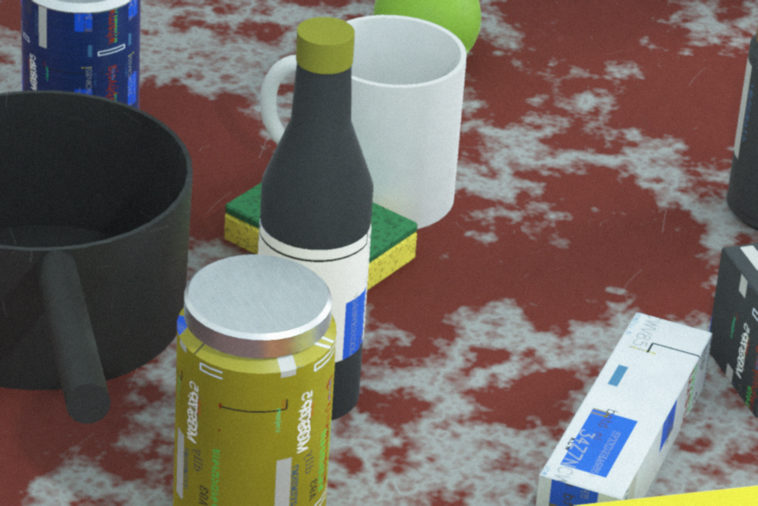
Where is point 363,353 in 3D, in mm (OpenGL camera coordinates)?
(-9, -58, -1599)

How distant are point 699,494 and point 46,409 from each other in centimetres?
36.3

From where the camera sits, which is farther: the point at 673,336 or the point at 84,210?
the point at 84,210

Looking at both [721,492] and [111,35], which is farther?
[111,35]

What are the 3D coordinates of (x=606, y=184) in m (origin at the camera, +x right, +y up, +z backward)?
(0.144, 0.043, -1.768)

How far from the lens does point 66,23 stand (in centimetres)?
170.0

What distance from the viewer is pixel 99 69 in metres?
1.721

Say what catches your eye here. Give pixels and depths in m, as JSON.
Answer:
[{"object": "bottle", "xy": [324, 192], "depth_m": 1.462}, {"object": "mug", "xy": [399, 115], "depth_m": 1.661}]

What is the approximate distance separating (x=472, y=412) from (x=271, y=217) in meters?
0.173

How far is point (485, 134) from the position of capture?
1.810 m

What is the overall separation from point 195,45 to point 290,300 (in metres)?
0.534

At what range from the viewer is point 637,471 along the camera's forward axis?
1465 millimetres

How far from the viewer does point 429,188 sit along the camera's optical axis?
1700 millimetres

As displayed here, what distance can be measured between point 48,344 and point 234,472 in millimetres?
184

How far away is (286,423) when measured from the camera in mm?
1385

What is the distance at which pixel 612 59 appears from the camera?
1.902 m

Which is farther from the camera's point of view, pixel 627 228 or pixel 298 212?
pixel 627 228

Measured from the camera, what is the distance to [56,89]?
5.668 feet
